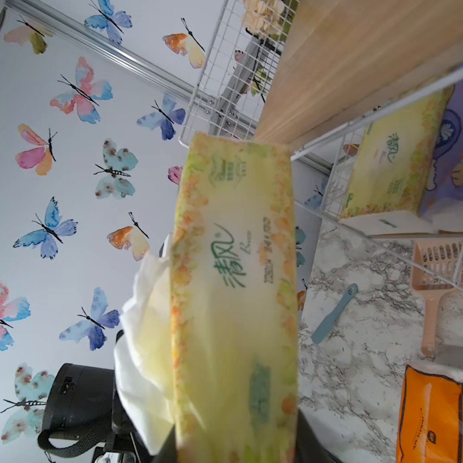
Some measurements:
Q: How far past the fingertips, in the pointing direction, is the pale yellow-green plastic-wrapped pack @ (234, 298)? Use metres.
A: 0.006 metres more.
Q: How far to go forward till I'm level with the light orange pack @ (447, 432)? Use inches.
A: Estimated 7.0 inches.
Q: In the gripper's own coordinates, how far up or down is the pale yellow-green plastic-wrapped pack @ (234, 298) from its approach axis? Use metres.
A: Shift 0.043 metres up.
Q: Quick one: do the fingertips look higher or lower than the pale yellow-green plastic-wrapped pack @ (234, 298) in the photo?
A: The fingertips are lower in the photo.
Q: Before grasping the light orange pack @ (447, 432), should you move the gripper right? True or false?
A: true
